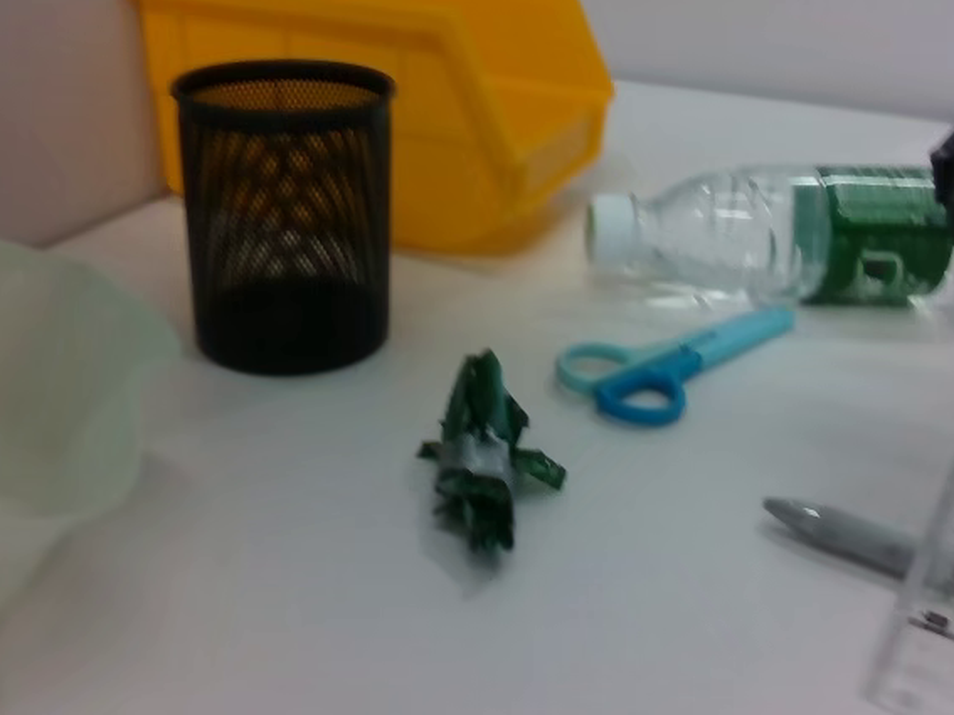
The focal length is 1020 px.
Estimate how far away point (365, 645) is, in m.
0.262
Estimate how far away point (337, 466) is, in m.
0.331
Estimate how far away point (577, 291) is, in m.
0.460
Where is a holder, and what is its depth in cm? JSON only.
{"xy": [283, 211], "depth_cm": 35.7}
